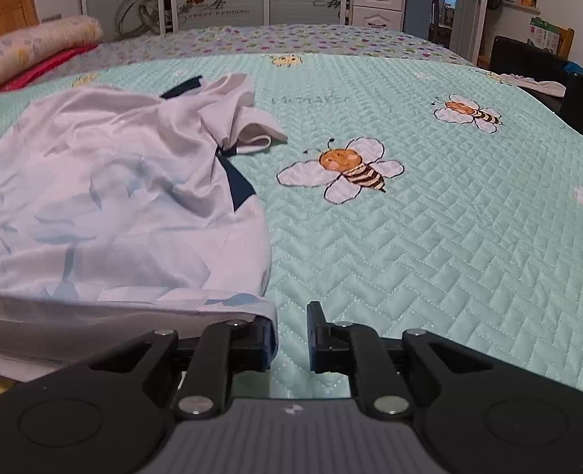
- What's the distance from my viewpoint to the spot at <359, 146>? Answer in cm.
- Roughly 38.1 centimetres.
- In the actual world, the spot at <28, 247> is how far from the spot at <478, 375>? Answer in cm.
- The distance is about 33.8 centimetres.
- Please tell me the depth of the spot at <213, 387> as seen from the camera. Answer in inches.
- About 2.5 inches from the camera.
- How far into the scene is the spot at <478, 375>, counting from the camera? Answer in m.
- 0.060 metres from the camera.
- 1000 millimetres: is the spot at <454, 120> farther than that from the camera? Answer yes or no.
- No.
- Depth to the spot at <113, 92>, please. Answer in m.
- Approximately 0.448 metres.
